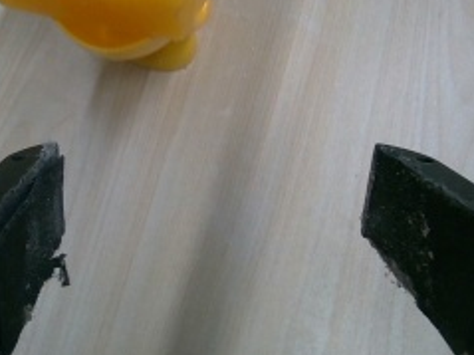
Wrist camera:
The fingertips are 7.5 cm off the table.
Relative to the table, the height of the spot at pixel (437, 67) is 0.0 cm.
